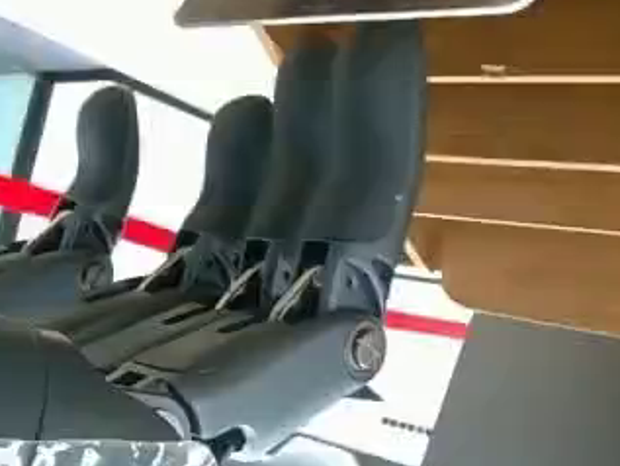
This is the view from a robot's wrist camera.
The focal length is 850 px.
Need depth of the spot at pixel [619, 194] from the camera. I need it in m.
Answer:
Roughly 0.189 metres.
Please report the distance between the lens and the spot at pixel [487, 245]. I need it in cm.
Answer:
Roughly 23.1 centimetres.
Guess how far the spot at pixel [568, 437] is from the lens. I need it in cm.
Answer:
Roughly 27.8 centimetres.
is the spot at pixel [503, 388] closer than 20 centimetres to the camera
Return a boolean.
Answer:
False
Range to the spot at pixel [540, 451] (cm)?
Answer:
Roughly 27.9 centimetres.
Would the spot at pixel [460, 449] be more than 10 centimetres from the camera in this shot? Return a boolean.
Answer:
True
